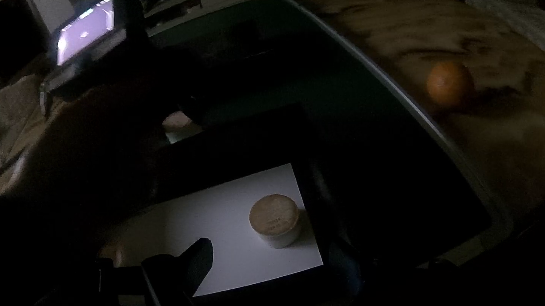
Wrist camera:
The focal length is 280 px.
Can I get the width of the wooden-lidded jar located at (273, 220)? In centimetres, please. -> 3.8 centimetres
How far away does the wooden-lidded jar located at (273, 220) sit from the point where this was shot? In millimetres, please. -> 217 millimetres
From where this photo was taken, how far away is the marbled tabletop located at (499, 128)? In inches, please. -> 10.4 inches
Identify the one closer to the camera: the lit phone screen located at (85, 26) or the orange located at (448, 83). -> the lit phone screen
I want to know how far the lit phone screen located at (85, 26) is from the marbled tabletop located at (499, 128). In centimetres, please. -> 44.8 centimetres
